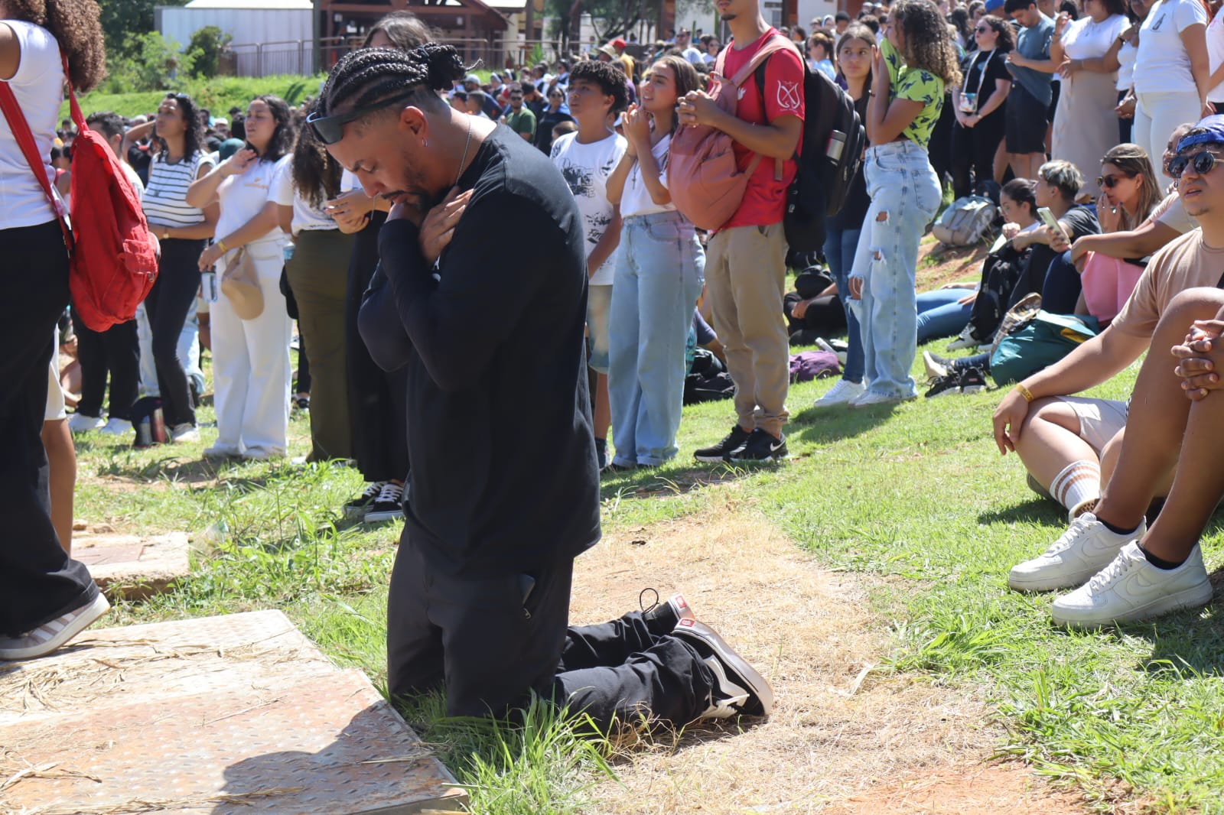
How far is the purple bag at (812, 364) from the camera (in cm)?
914.8
